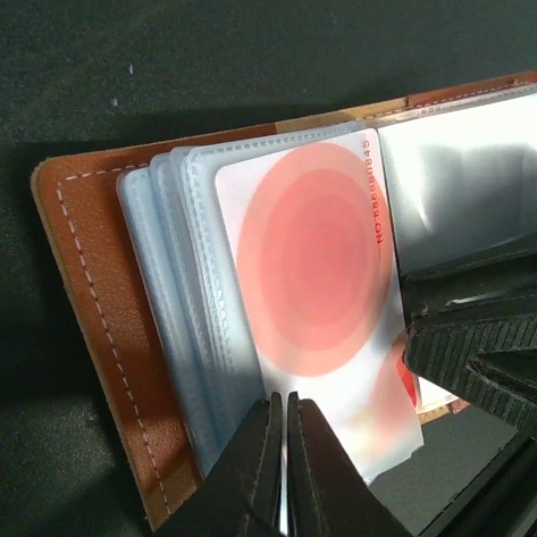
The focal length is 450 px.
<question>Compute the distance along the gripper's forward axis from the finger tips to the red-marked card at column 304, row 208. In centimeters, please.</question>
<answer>~2.1 centimeters</answer>
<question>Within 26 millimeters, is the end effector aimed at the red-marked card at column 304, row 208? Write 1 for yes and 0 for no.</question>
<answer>0</answer>
